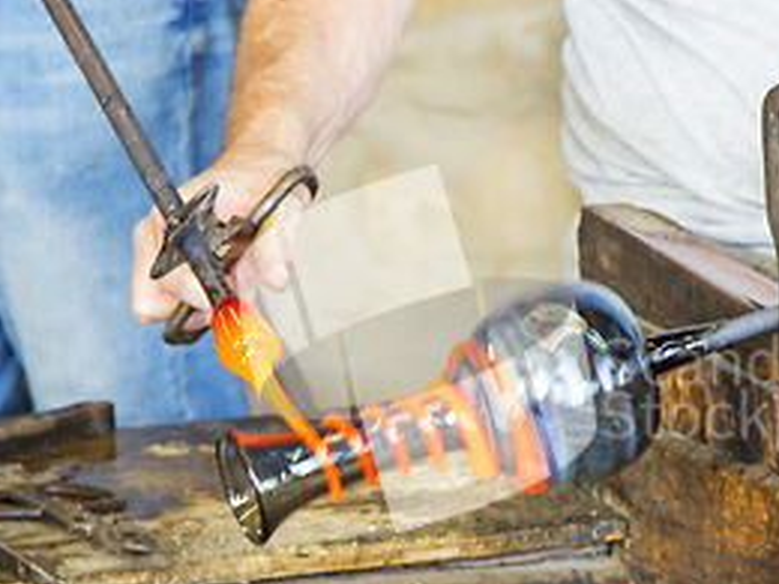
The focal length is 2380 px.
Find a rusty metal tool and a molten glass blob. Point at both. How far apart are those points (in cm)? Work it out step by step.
Rusty metal tool: at (64, 513), depth ≈ 166.4 cm
Molten glass blob: at (480, 411), depth ≈ 129.2 cm
Difference across the image ≈ 32.0 cm
Depth difference = 166.4 - 129.2 = 37.2 cm
Distance = sqrt(difference across the image^2 + depth difference^2) = sqrt(32.0^2 + 37.2^2) = 49.1 cm
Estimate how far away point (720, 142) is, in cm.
184.4
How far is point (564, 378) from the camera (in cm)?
128.8
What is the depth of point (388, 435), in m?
1.304
